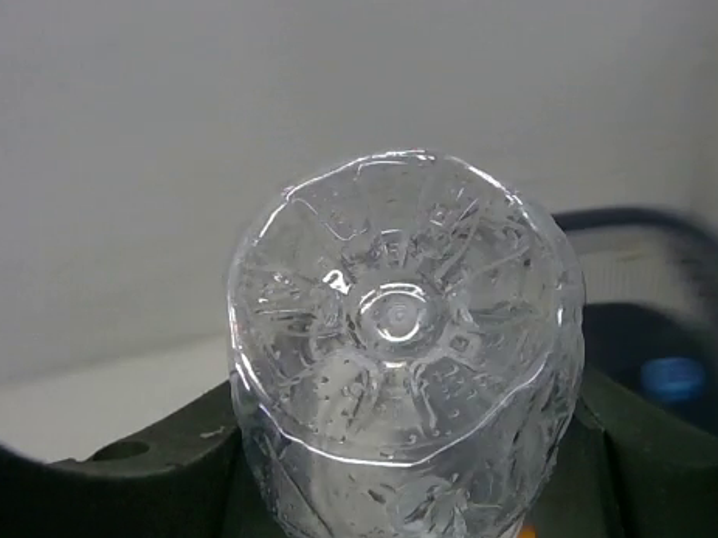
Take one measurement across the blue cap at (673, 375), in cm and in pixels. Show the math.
Real size ≈ 3.9 cm
Endpoints: (673, 357), (673, 405)
Apparent size = 405 − 357 = 48 px
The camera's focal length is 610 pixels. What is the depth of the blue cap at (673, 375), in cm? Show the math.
Depth = focal length × real size ÷ apparent size = 610 × 3.9 ÷ 48 = 49.6 cm
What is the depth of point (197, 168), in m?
0.66
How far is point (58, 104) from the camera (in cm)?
59.4
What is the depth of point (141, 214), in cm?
68.8
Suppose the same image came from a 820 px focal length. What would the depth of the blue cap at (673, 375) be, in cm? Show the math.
Depth = focal length × real size ÷ apparent size = 820 × 3.9 ÷ 48 = 66.6 cm
